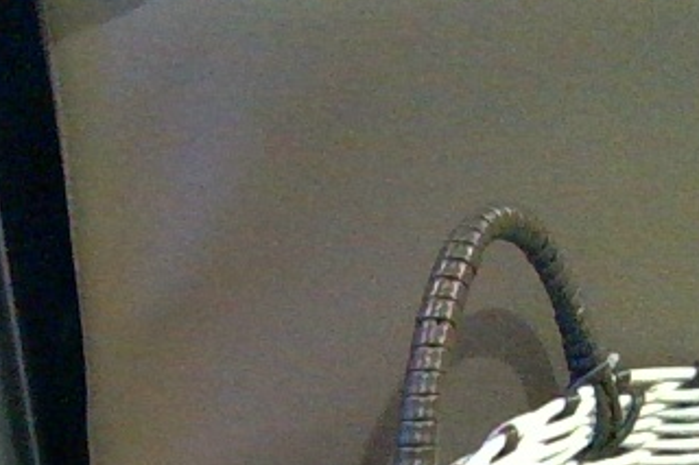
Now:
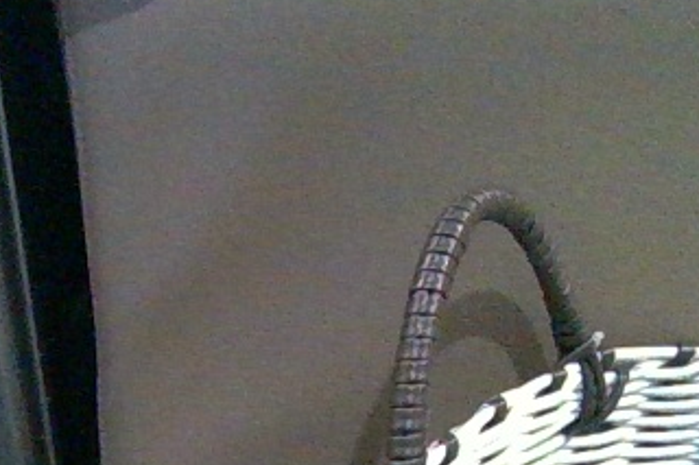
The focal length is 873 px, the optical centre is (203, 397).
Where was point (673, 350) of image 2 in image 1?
[691, 371]
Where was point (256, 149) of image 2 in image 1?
[251, 160]
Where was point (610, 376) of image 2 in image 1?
[625, 399]
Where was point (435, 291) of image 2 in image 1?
[445, 320]
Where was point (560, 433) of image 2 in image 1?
[572, 459]
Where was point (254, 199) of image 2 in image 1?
[249, 212]
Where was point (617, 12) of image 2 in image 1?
[634, 14]
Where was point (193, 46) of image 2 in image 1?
[184, 52]
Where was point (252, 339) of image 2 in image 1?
[248, 358]
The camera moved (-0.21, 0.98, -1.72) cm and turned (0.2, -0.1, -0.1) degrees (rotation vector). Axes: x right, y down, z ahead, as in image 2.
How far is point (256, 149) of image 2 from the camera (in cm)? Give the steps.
In image 1: (251, 160)
Lens distortion: small
With the camera's turn undone = (251, 160) rotated by (-0.2, 0.1, 0.1) degrees = (253, 163)
Disparity in y = 163 - 149 = 14 px
Pixels from centre = 163 - 397 = -234 px
Depth = (focal length * move down - pixels from centre * move ahead) / disparity = (873 * 0.98 - (-234) * (-1.72)) / 14 = (855.54 - 402.48) / 14 = 453.06 / 14 = 32.4 cm
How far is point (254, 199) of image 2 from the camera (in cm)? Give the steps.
In image 1: (249, 212)
Lens distortion: small
With the camera's turn undone = (249, 212) rotated by (-0.2, 0.1, 0.1) degrees = (251, 215)
Disparity in y = 215 - 199 = 16 px
Pixels from centre = 215 - 397 = -182 px
Depth = (focal length * move down - pixels from centre * move ahead) / disparity = (873 * 0.98 - (-182) * (-1.72)) / 16 = (855.54 - 313.04) / 16 = 542.5 / 16 = 33.9 cm
